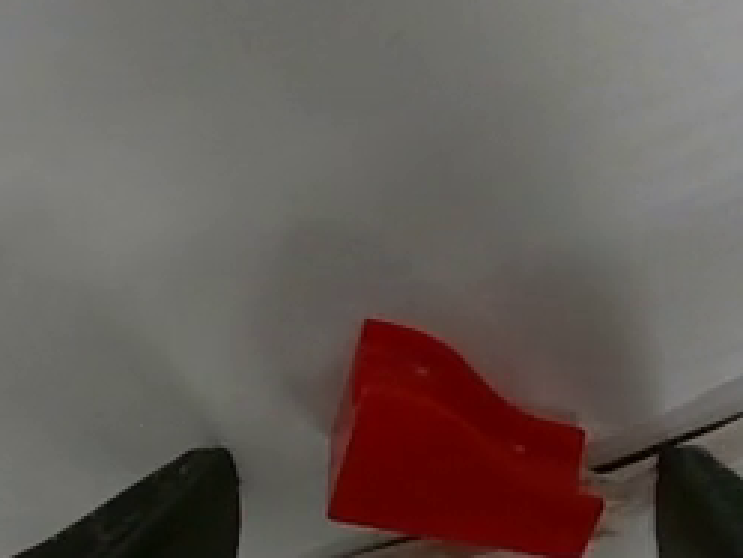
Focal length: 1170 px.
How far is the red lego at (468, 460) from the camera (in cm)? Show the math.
Actual size ≈ 2.0 cm
Edges: (453, 545), (484, 381)
Size in the image = √((484 − 453)² + (545 − 381)²) = 167 px
Depth = focal length × actual size ÷ size in the image = 1170 × 2.0 ÷ 167 = 14.0 cm
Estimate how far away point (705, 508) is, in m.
0.12
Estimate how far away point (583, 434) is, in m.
0.15
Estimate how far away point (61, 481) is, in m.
0.15
